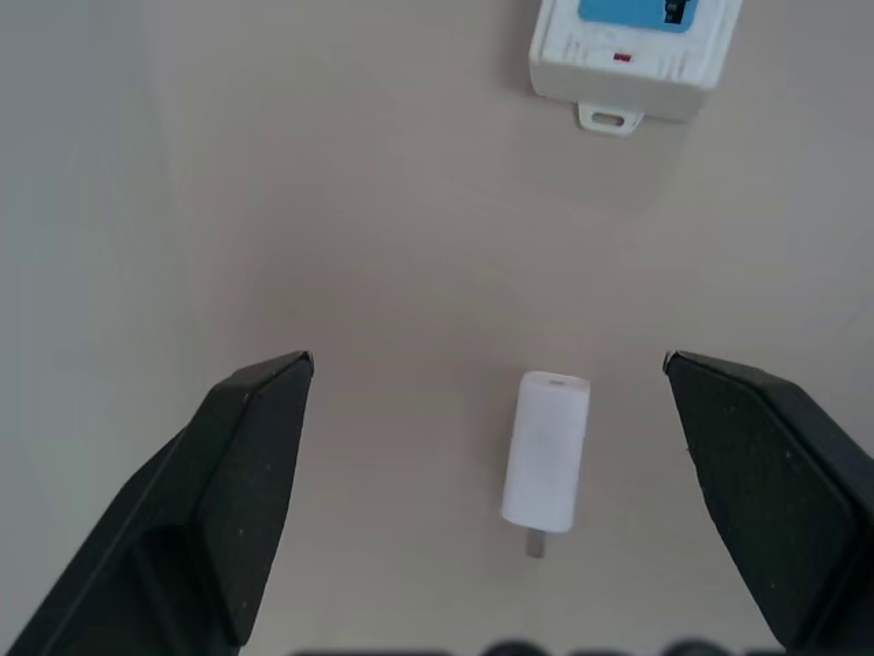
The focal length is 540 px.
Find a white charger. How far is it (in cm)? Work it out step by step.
Pixel: (546, 450)
Edges: (508, 460), (579, 470)
Span in the image = √((579 - 508)² + (470 - 460)²) = 72 px
True span ≈ 2.3 cm
Depth = focal length · true span / span in the image = 540 · 2.3 / 72 = 17.2 cm
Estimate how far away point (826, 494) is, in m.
0.061
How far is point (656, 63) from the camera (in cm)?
16.1
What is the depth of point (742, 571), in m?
0.078
